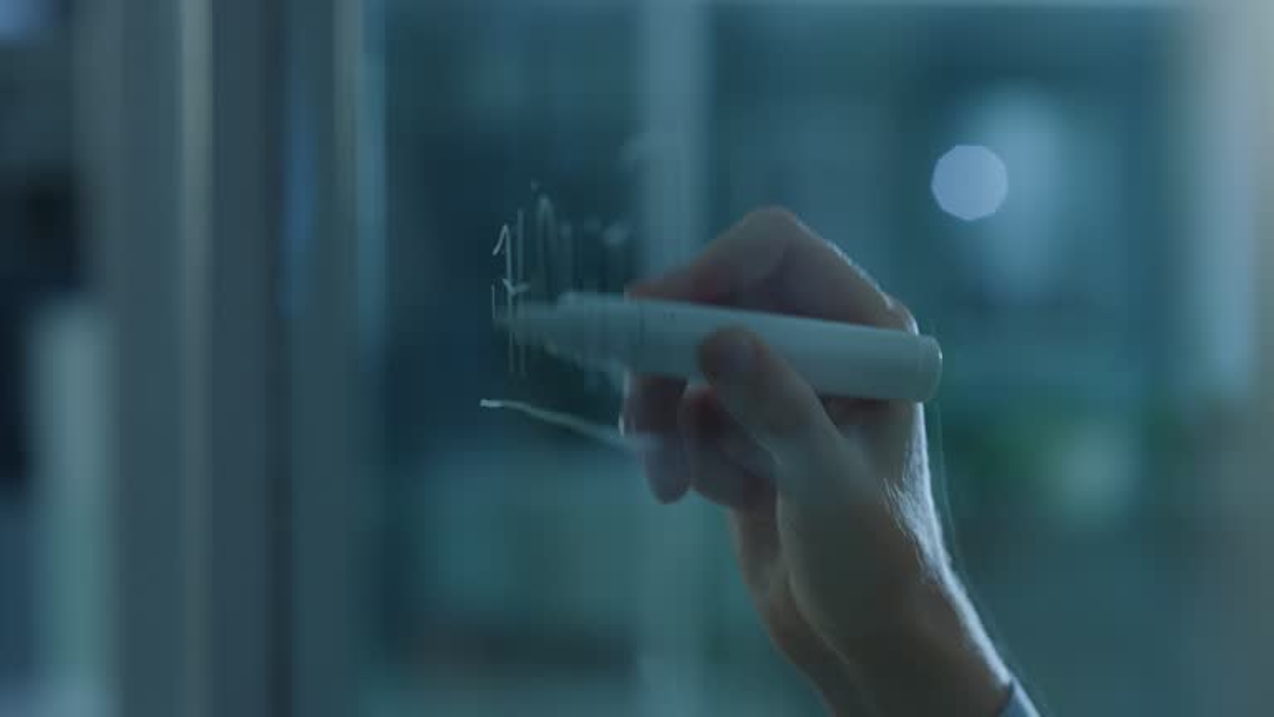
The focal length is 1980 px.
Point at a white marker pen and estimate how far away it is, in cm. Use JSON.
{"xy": [692, 324], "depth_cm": 53.3}
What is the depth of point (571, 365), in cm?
54.4
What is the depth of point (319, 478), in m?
0.663
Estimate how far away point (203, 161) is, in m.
0.632
